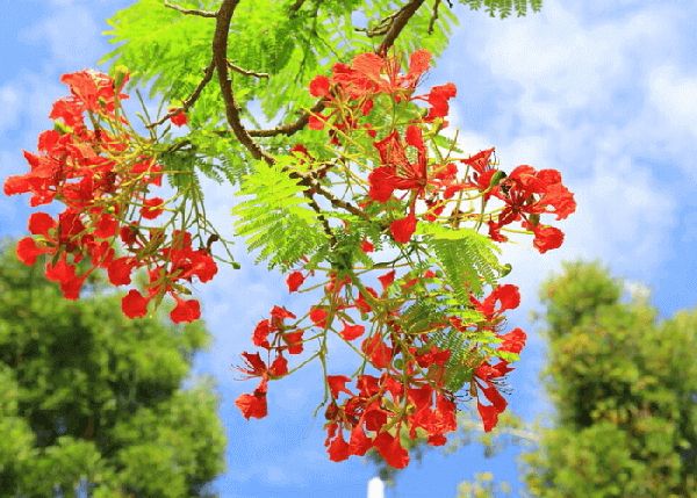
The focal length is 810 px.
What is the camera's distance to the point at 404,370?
1691 millimetres

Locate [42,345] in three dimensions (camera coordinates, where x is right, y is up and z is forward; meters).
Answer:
(-4.90, -1.54, 12.99)

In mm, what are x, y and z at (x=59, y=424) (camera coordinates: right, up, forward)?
(-4738, -2879, 13328)

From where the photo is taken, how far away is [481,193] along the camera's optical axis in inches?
62.0

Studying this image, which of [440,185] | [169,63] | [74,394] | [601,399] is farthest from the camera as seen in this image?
[74,394]

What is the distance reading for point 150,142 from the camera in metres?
1.96

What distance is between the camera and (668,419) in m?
10.1

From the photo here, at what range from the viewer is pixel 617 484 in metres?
9.60

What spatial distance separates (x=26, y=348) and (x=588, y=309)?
880 centimetres

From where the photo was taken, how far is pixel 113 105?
2004 mm

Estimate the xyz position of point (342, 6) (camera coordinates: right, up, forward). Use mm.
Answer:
(-20, 763, 2553)

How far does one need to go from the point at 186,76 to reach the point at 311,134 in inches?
15.8

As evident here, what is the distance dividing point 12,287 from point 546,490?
9.23 meters

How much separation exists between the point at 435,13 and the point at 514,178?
1.16 metres

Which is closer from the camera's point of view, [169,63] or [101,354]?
[169,63]

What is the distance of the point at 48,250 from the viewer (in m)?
2.00

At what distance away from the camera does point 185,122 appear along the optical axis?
2.17 metres

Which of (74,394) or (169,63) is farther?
(74,394)

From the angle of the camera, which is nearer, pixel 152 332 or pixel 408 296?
pixel 408 296

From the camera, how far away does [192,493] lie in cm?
1379

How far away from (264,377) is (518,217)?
2.37ft

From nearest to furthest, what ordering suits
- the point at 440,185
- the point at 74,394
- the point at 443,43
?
the point at 440,185, the point at 443,43, the point at 74,394

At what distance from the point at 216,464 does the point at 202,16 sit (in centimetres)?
1245
